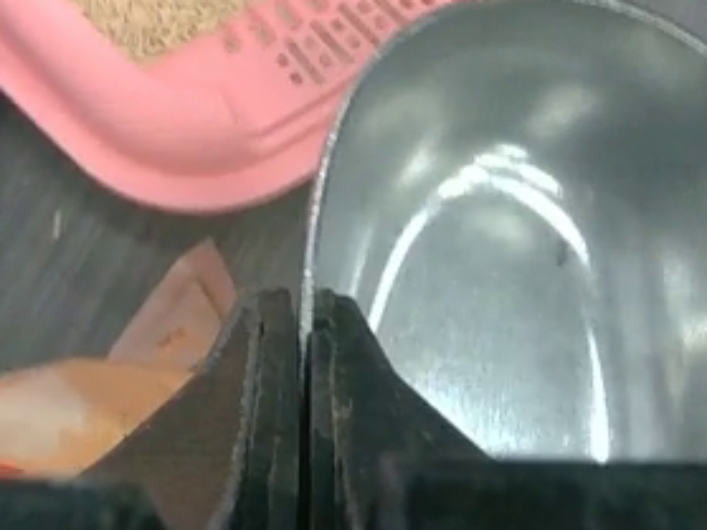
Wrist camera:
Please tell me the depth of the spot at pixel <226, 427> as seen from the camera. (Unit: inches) roughly 3.6 in
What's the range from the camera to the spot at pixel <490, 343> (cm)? roughly 17.3 cm
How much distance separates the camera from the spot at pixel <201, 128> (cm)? roughly 35.4 cm
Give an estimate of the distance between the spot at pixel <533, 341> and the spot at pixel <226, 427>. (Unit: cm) roughly 9.2 cm
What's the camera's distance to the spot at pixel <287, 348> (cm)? roughly 12.3 cm
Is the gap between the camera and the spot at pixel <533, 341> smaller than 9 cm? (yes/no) no
